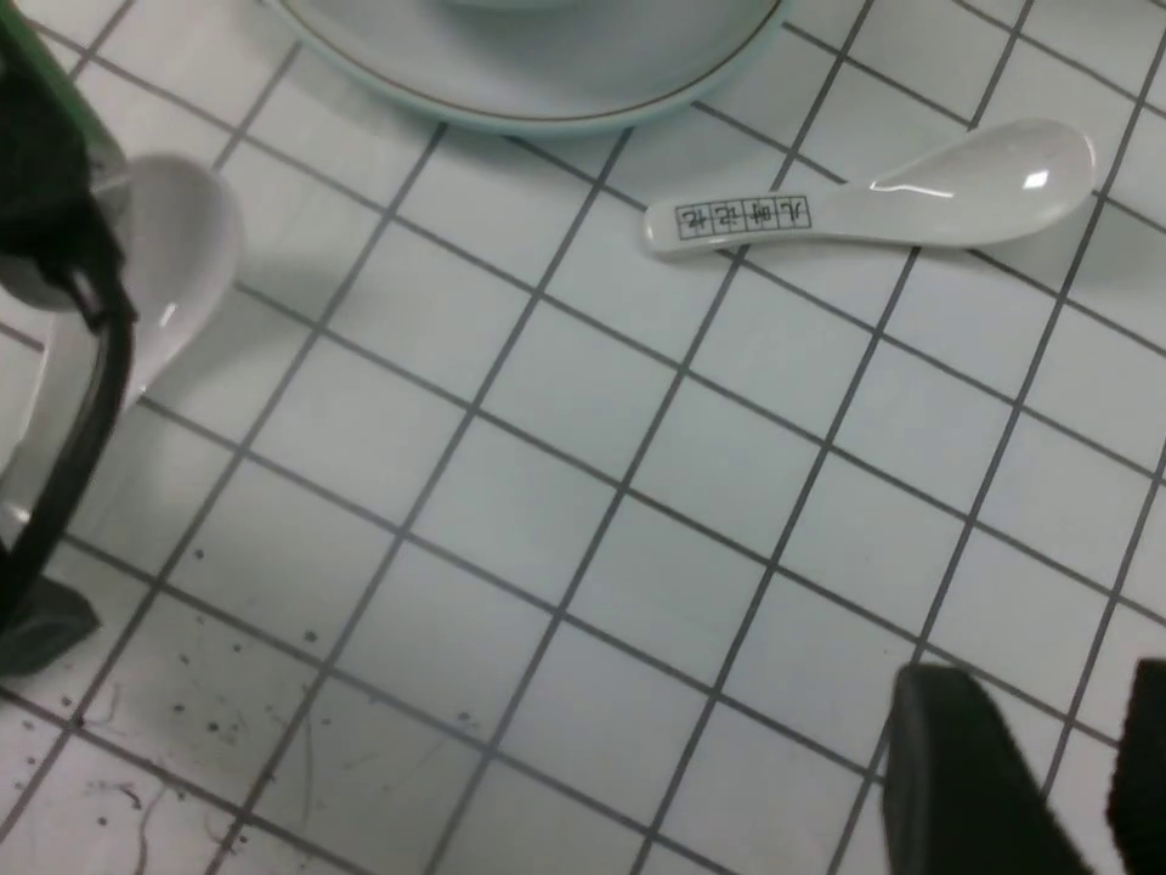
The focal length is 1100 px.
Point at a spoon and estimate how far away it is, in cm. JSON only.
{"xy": [1006, 180], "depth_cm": 33.4}
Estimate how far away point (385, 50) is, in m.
0.319
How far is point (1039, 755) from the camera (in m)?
0.315
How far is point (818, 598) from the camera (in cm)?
31.5
